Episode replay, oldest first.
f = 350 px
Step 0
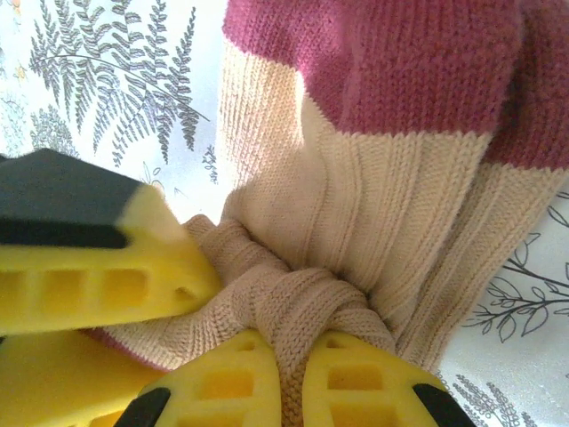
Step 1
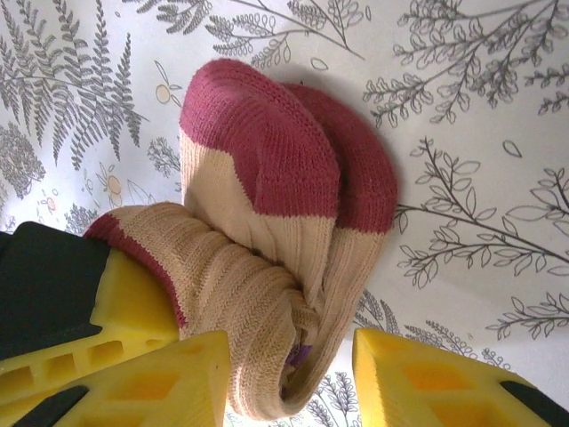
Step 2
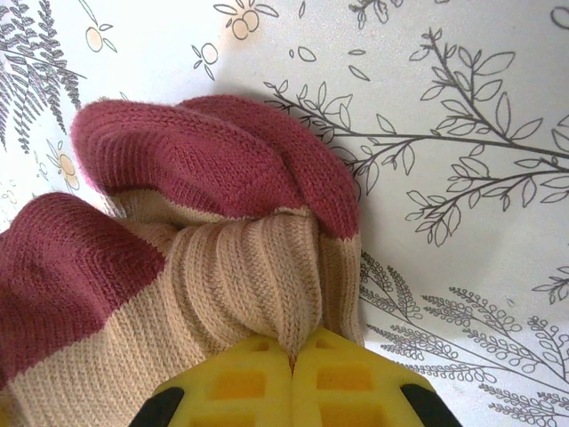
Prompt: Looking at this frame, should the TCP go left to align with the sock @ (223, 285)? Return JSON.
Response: {"estimate": true}

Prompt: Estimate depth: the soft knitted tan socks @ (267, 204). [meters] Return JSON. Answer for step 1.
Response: {"estimate_m": 0.113}

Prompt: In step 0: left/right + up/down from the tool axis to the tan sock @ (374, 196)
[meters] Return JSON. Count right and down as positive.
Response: {"right_m": 0.017, "down_m": -0.043}

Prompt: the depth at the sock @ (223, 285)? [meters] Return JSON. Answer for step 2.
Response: {"estimate_m": 0.080}

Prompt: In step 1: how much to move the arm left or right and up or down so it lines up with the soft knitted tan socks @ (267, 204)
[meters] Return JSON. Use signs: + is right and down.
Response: {"right_m": -0.007, "down_m": -0.026}

